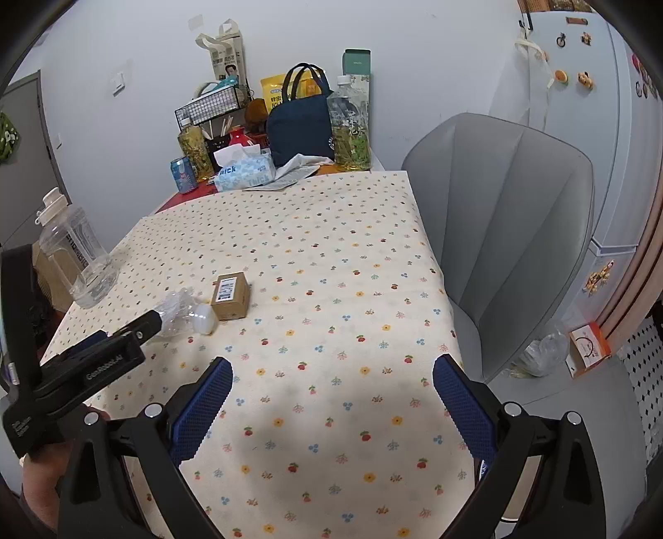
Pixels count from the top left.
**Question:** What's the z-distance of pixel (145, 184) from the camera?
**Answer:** 36.4 inches or so.

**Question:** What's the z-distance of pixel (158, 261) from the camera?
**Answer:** 14.7 inches or so.

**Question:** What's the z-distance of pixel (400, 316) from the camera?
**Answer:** 9.2 inches or so.

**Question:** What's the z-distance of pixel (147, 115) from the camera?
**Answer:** 27.3 inches or so.

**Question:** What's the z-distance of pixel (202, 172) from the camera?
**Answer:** 27.6 inches or so.

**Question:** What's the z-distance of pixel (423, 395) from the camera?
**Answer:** 6.8 inches or so.

